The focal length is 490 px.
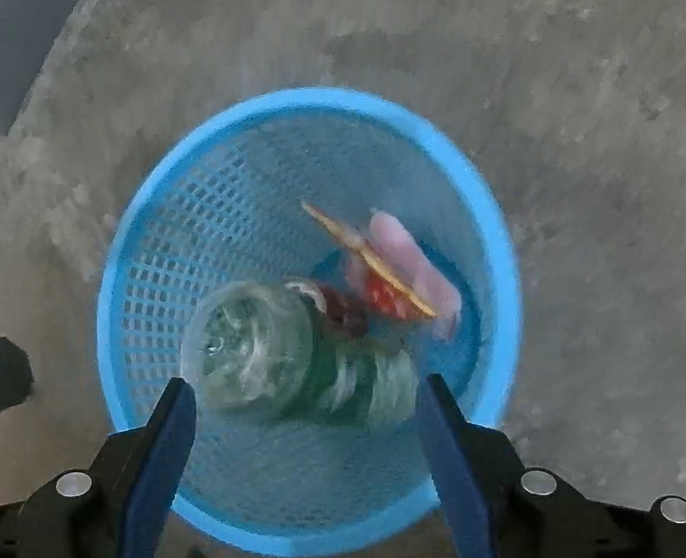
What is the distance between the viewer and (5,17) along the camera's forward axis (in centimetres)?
63.9

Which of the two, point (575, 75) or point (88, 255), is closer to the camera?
point (575, 75)

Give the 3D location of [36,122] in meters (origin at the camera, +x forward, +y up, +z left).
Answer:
(0.719, 0.282, 0.543)

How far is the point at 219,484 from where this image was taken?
0.26 m

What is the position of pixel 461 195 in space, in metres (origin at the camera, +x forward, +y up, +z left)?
(0.216, 0.038, -0.054)

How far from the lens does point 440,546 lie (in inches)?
15.45

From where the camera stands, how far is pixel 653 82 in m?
0.37

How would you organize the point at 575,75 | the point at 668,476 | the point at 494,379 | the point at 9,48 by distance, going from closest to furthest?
the point at 494,379 → the point at 668,476 → the point at 575,75 → the point at 9,48

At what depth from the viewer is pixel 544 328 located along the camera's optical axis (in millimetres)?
389

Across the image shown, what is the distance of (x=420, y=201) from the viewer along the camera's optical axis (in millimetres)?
291

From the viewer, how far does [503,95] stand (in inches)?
16.83

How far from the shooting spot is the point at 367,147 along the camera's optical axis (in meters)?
0.28

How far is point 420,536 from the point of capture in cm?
40.0

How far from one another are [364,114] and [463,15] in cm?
30.8

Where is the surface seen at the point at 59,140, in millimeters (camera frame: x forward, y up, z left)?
(676, 226, 458)

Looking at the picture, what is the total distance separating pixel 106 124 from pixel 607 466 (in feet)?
2.45

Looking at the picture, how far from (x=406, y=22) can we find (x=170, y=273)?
0.37 metres

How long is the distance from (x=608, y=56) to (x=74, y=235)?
0.70 meters

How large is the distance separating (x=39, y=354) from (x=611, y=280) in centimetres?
71.9

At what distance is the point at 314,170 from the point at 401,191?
5.7 cm

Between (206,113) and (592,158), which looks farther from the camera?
(206,113)

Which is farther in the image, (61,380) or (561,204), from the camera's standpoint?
(61,380)

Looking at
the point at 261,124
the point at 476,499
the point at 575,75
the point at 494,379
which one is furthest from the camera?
the point at 575,75
